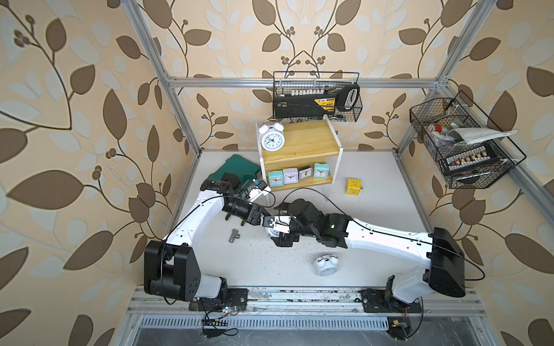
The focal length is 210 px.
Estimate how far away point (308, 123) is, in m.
0.880
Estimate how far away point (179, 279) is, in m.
0.420
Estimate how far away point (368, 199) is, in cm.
104.0
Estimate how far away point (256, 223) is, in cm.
68.1
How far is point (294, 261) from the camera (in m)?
0.845
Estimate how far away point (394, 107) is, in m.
1.051
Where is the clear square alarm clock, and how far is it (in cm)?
(304, 173), 87.5 cm
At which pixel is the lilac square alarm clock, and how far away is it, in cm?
(290, 175), 86.1 cm
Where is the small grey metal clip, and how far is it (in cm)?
(235, 234), 89.9 cm
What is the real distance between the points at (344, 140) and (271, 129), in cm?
61.8
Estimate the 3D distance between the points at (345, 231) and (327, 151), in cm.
32.3
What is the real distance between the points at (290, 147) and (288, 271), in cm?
47.8
